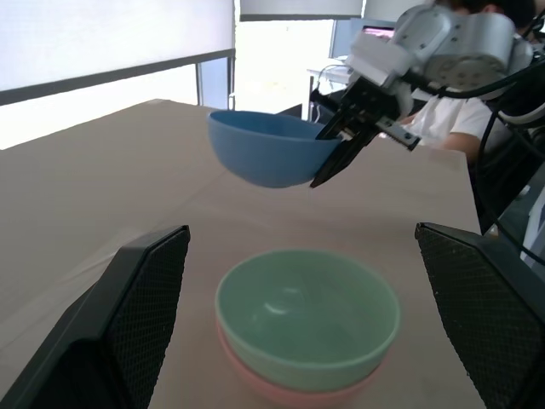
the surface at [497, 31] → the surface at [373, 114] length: 4.9 inches
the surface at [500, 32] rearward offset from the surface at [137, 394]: 8.7 inches
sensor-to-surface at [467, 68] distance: 11.8 inches
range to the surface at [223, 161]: 12.9 inches
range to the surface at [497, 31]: 11.4 inches
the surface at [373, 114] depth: 12.0 inches
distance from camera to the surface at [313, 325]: 11.7 inches
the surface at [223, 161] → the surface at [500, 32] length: 10.6 inches
